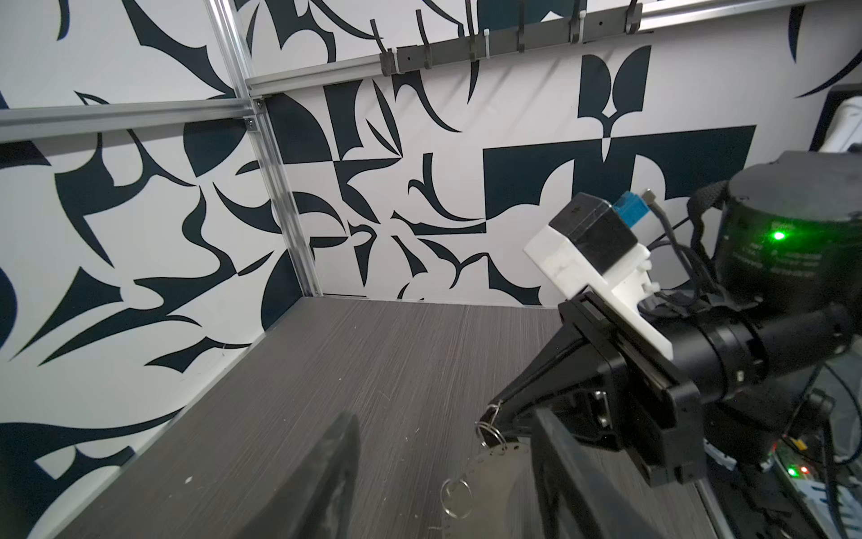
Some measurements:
* **the grey strap seen at (494, 470) vertical alignment error from the gripper's centerline, hand camera:** Down by 12.8 cm.
* **the grey strap seen at (494, 470) left-right offset relative to the gripper:** Right by 3.7 cm.
